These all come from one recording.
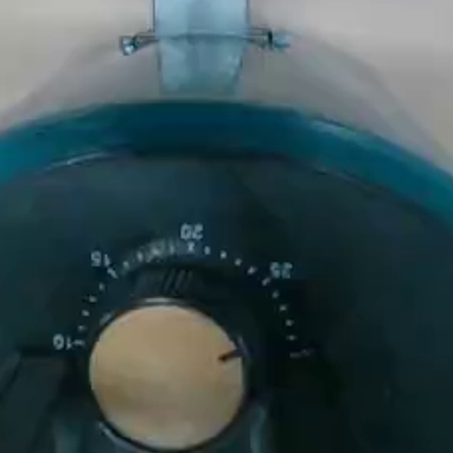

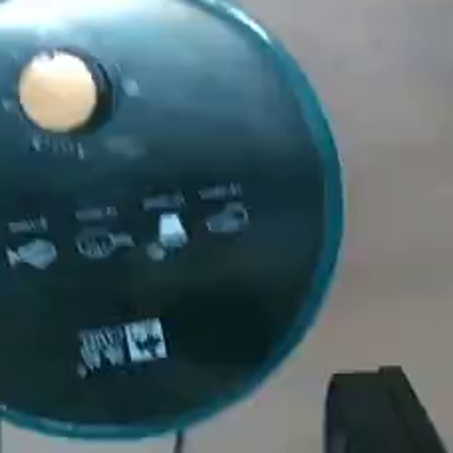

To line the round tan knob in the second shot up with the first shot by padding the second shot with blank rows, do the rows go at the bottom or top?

Top.

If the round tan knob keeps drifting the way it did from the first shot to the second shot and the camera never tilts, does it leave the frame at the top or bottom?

Top.

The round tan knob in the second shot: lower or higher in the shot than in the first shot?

Higher.

